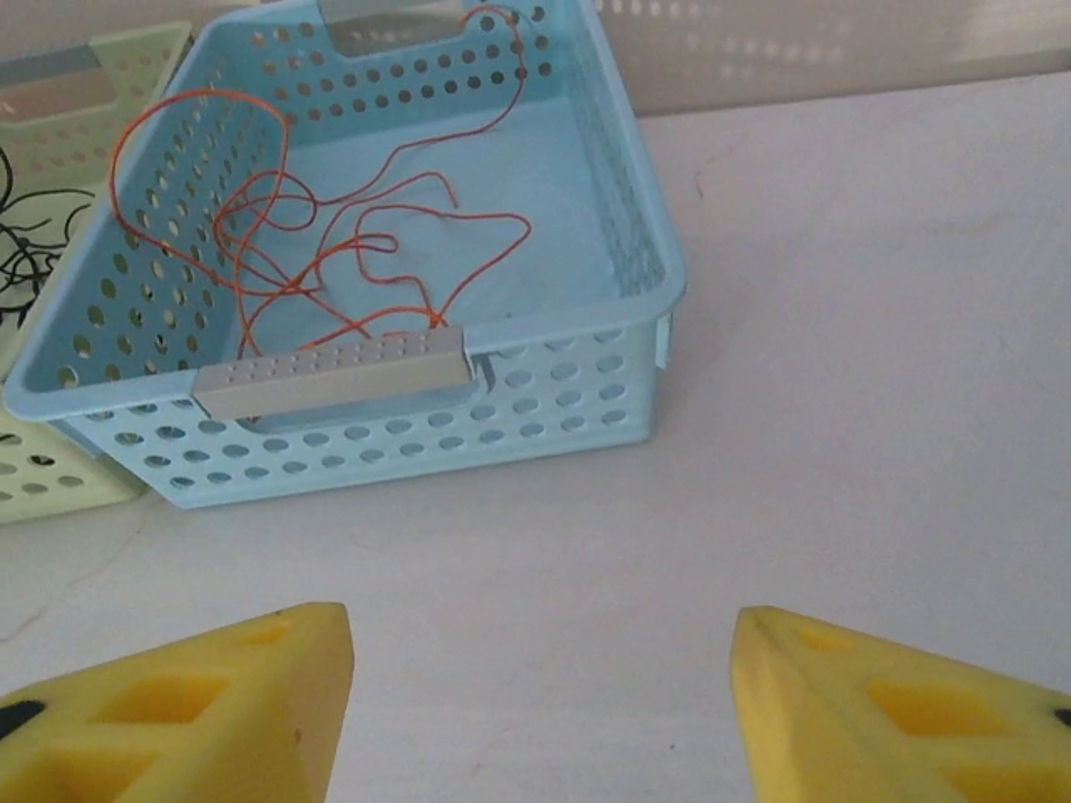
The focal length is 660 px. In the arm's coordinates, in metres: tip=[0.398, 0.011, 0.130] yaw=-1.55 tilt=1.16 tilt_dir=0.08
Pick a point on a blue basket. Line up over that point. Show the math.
Blue basket: at (563, 327)
Going straight down, the gripper lands at: (595, 784)
Gap right in the picture: about 0.002 m
Gap up in the picture: about 0.096 m
Picture right, in the arm's axes = (cos(yaw), sin(yaw)) = (cos(-1.55), sin(-1.55)) = (0.021, -1.000)
Picture up, in the arm's axes = (-sin(yaw), cos(yaw)) = (1.000, 0.021)
Move = gap right * picture right + gap up * picture up = 0.002 * (0.021, -1.000) + 0.096 * (1.000, 0.021) = (0.096, 0.000) m
New position = tip + move = (0.398, 0.011) + (0.096, 0.000) = (0.494, 0.011) m
Distance to move = sqrt(0.096^2 + 0.000^2) = 0.096 m
Already lined up (within 0.02 m)? 0.096 >= 0.02, so no
